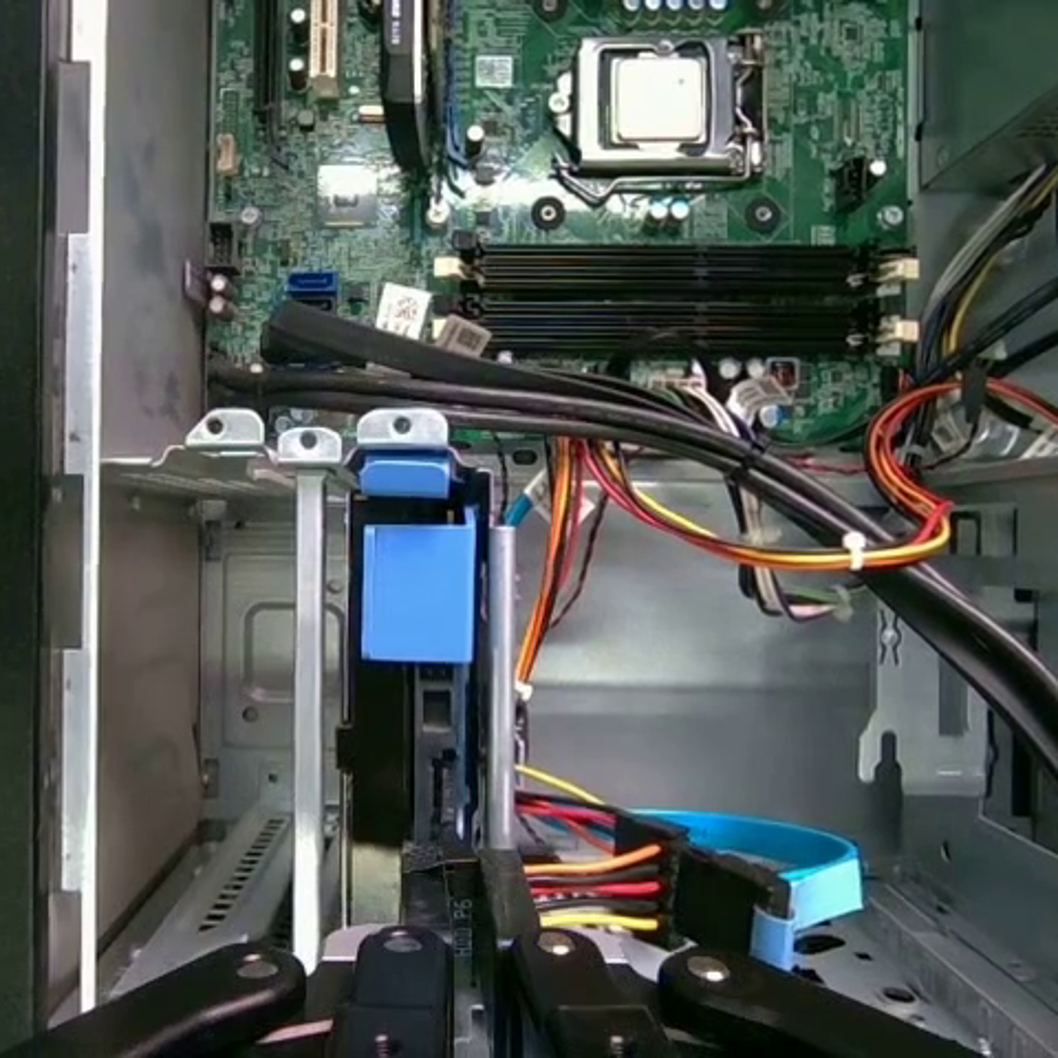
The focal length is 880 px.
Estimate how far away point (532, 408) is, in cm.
23.8
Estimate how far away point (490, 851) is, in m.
0.152
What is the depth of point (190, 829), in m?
0.287
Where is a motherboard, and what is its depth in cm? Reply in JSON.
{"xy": [646, 192], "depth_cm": 30.5}
